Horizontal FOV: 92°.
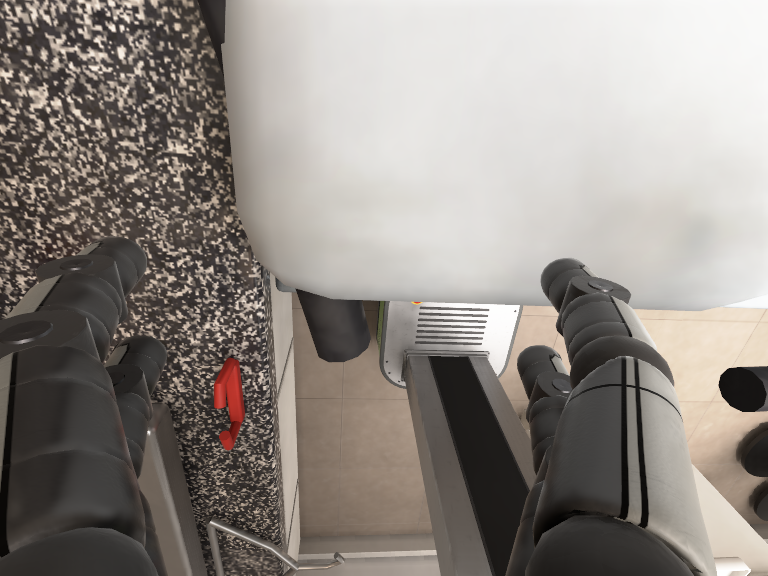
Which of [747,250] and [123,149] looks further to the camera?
[123,149]

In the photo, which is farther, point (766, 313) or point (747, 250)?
point (766, 313)

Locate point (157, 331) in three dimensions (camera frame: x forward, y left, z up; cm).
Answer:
(42.0, 25.5, -4.9)

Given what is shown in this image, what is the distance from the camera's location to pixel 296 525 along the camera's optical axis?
1813 millimetres

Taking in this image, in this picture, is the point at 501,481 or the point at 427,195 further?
the point at 501,481

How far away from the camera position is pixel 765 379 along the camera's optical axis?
451 millimetres

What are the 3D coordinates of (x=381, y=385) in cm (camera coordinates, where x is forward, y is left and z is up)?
(164.3, 1.1, -42.8)

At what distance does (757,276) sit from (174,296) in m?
0.524

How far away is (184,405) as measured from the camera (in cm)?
46.9

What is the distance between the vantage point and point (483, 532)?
2.414 ft

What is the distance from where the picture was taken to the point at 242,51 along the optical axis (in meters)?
0.214

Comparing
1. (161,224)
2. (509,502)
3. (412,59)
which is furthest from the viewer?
(509,502)

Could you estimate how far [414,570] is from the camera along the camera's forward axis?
6.600 ft

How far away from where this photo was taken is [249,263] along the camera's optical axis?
1.289ft

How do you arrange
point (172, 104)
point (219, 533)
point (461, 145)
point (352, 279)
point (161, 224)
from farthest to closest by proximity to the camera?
1. point (219, 533)
2. point (161, 224)
3. point (172, 104)
4. point (352, 279)
5. point (461, 145)

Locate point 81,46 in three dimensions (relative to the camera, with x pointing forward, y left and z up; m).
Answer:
(0.302, 0.244, 0.195)

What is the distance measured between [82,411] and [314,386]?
1.637 meters

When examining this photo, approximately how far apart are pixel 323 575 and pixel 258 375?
6.750 ft

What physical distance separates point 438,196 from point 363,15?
10.3 centimetres

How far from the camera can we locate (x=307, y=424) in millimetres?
1712

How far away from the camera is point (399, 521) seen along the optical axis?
6.813 feet

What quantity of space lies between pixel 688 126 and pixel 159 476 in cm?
60.4

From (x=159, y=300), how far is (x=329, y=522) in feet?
6.772
